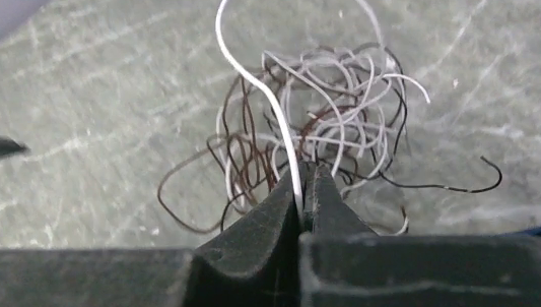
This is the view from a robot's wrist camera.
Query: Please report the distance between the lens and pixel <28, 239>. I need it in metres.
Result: 0.416 metres
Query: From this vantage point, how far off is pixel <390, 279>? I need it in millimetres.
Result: 32 millimetres
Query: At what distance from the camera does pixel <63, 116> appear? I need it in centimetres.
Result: 44.4 centimetres
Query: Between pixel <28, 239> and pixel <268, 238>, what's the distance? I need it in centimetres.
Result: 39.4 centimetres
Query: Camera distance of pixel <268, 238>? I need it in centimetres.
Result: 8.5 centimetres
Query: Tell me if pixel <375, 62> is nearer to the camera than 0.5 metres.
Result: yes
